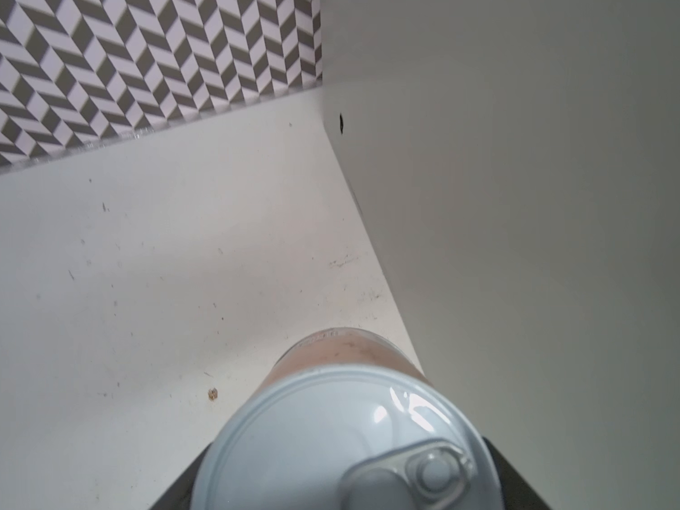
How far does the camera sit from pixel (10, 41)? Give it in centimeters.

37 cm

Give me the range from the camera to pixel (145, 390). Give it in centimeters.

31 cm

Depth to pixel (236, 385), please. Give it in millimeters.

318 mm

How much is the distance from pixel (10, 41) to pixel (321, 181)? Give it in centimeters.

38 cm

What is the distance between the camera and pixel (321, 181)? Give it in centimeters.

43 cm

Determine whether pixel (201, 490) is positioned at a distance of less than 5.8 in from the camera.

yes

